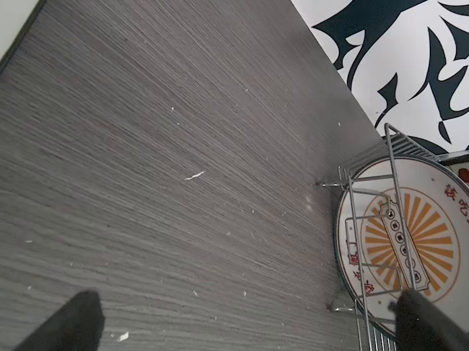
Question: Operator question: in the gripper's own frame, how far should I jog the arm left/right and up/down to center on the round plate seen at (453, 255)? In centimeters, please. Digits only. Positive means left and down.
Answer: [-22.5, 17.7]

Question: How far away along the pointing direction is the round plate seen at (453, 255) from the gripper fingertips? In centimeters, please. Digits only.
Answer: 18.4

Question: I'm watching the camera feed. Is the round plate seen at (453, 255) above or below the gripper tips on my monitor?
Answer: above

